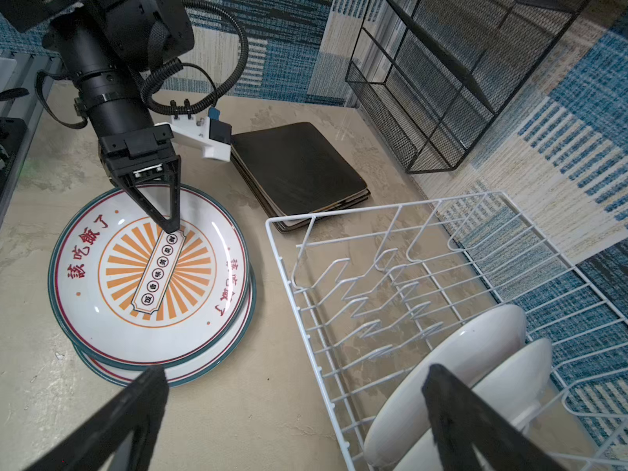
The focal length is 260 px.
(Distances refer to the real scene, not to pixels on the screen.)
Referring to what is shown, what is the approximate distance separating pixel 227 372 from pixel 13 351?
0.695 ft

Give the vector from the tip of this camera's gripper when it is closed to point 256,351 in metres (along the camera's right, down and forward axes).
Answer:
(-0.063, 0.083, 0.225)

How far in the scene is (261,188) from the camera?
423mm

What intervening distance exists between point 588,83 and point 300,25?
55.9 cm

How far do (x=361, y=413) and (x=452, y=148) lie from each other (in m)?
0.487

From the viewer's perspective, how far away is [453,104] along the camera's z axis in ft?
1.822

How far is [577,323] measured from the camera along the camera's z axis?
43.1cm

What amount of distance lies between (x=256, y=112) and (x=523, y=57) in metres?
0.512

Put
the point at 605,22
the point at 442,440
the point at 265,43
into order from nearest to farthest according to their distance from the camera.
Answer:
the point at 442,440
the point at 605,22
the point at 265,43

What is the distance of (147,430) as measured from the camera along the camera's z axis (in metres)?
0.081

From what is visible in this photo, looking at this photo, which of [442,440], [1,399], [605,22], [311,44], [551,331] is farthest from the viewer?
[311,44]

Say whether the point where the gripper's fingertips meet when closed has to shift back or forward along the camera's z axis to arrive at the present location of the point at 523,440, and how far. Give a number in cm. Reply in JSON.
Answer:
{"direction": "back", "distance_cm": 2.9}

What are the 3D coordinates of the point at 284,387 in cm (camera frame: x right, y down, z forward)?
(-3.6, 16.6, 30.8)

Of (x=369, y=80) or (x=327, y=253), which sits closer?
(x=327, y=253)

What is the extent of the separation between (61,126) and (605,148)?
835 mm

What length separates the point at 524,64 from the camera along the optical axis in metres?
0.465

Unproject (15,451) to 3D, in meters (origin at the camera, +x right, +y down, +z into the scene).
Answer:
(-0.257, 0.174, 0.211)

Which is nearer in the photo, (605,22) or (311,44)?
(605,22)

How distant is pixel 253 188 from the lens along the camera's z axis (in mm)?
428

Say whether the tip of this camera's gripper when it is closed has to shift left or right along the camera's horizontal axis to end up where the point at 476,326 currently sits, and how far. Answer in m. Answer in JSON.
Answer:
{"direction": "right", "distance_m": 0.132}

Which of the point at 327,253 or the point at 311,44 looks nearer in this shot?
the point at 327,253

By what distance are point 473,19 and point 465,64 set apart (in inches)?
2.93

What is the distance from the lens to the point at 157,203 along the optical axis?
0.976 feet

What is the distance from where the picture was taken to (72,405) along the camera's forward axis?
0.239 metres

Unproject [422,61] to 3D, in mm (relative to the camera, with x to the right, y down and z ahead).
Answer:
(244, -369, 613)

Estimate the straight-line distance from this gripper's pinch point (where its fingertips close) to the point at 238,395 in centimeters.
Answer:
23.8

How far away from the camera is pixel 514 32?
0.472 m
